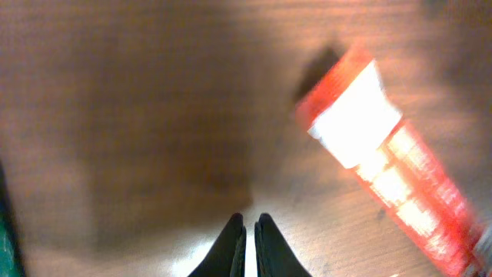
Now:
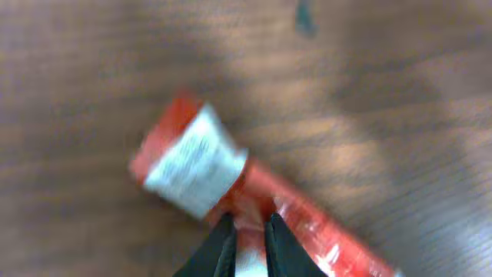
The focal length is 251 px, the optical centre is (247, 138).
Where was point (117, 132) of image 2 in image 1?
[285, 84]
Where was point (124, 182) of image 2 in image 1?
[287, 125]
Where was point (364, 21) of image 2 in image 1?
[487, 3]
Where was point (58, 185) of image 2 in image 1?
[241, 122]
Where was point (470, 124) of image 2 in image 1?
out of view
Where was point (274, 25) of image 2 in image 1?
[410, 3]
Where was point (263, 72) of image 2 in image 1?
[397, 44]
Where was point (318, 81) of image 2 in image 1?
[439, 56]
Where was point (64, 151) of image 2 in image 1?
[247, 96]
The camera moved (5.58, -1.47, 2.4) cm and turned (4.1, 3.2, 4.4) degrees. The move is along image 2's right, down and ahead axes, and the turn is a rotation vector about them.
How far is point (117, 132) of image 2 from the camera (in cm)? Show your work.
Match in image 1: (285, 84)
Lens distortion: small
Without the rotation = (285, 84) rotated by (-4.1, -3.2, -4.4) degrees = (267, 101)
Shift in x = 267 − 117 = 150 px
Pixels from centre = 267 − 247 = 20 px
Depth = (focal length × move right − pixels from centre × move ahead) ÷ shift = (251 × 5.58 − 20 × 2.4) ÷ 150 = (1400.58 − 48) ÷ 150 = 1352.58 ÷ 150 = 9.0 cm
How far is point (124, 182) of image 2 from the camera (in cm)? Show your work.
Match in image 1: (287, 125)
Lens distortion: small
Without the rotation = (287, 125) rotated by (-4.1, -3.2, -4.4) degrees = (272, 141)
Shift in x = 272 − 124 = 148 px
Pixels from centre = 272 − 247 = 25 px
Depth = (focal length × move right − pixels from centre × move ahead) ÷ shift = (251 × 5.58 − 25 × 2.4) ÷ 148 = (1400.58 − 60) ÷ 148 = 1340.58 ÷ 148 = 9.1 cm
